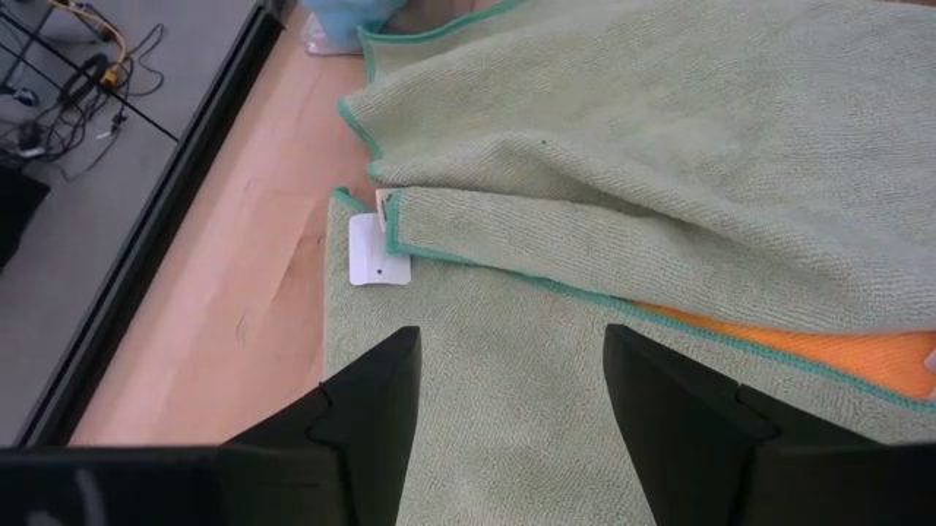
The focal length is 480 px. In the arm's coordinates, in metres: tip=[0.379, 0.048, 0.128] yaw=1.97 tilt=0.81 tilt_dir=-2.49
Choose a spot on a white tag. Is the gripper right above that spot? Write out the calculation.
White tag: at (378, 268)
Where the gripper would land: (564, 415)
Gap right in the image ~ -0.095 m
Gap up in the image ~ 0.081 m
Image right, in the arm's axes = (cos(yaw), sin(yaw)) = (cos(1.97), sin(1.97)) = (-0.389, 0.921)
Image up, in the arm's axes = (-sin(yaw), cos(yaw)) = (-0.921, -0.389)
Move = gap right * image right + gap up * image up = -0.095 * (-0.389, 0.921) + 0.081 * (-0.921, -0.389) = (-0.038, -0.119) m
Goal = tip + move = (0.379, 0.048) + (-0.038, -0.119) = (0.341, -0.071) m
Length of the move = sqrt((-0.038)**2 + (-0.119)**2) = 0.125 m
Lined up (within 0.02 m)? 0.125 >= 0.02, so no
